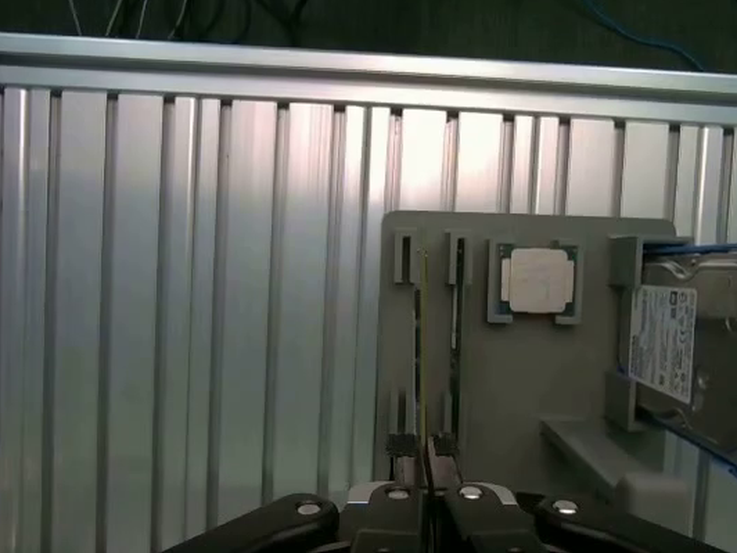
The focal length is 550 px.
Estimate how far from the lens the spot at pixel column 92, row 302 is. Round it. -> 16 inches
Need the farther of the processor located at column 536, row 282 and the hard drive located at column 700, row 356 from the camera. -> the processor
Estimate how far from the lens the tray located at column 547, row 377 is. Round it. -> 15 inches
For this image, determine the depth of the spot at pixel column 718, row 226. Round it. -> 15 inches
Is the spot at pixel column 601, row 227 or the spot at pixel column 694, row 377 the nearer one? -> the spot at pixel column 694, row 377
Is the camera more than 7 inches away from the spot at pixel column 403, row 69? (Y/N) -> Y
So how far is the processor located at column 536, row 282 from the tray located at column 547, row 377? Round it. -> 3 inches
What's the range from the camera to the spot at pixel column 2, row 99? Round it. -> 16 inches
